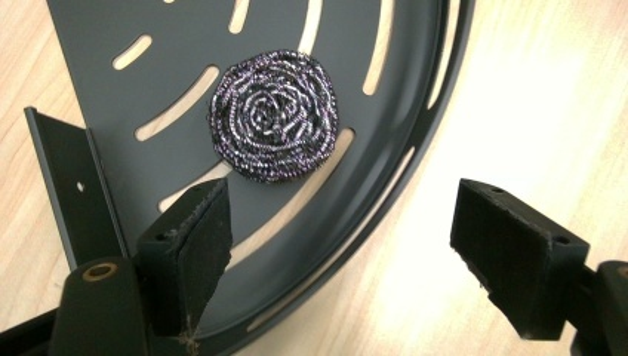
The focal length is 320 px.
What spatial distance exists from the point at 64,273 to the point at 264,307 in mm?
105

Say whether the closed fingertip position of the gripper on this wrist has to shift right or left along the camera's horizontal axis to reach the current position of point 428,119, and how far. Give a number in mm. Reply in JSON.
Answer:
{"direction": "right", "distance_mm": 43}

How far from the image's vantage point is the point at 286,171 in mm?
136

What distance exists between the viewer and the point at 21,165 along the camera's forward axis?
0.552 feet

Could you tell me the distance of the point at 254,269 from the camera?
165mm

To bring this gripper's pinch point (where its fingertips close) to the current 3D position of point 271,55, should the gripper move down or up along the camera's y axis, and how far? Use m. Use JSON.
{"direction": "up", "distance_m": 0.059}

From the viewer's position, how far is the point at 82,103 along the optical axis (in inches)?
6.76

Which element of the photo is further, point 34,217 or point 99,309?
point 34,217

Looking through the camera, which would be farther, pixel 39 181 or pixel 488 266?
pixel 39 181

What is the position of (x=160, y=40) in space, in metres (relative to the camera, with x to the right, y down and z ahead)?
(-0.084, -0.075, 0.176)

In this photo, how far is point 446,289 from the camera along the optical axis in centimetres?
16.7

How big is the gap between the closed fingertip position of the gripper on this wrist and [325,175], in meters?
0.058

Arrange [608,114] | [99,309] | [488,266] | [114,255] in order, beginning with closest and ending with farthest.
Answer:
[99,309], [488,266], [114,255], [608,114]

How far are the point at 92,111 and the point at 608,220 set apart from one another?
28.5 centimetres

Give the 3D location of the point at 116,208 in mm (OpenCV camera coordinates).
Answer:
(-103, 16, 167)

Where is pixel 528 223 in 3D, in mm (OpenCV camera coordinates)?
(48, 10, 70)

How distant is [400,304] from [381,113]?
3.99 inches

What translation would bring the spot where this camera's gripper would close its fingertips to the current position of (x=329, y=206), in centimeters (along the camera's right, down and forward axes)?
(-0.2, 0.9, 5.6)

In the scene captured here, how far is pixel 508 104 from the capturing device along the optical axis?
17.6 centimetres

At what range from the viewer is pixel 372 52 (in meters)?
0.177

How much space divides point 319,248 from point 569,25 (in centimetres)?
18.9

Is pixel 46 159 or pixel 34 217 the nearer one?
pixel 46 159

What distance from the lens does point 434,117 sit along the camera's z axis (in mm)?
139

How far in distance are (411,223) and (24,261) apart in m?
0.202

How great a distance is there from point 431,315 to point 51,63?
0.244 metres

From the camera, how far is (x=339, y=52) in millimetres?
177

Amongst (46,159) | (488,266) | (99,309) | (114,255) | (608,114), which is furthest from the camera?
(608,114)
